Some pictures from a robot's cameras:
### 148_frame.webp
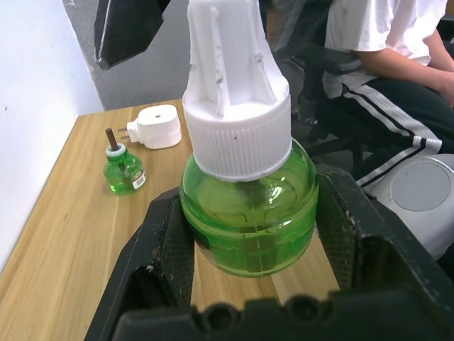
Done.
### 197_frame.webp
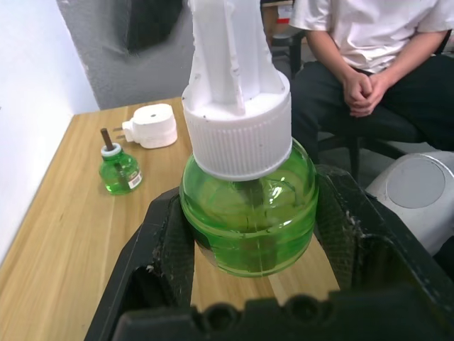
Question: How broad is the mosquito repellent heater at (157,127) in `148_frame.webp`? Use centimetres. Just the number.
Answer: 7.5

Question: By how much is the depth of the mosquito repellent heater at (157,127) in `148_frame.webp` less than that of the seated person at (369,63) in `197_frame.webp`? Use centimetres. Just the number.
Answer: 47.7

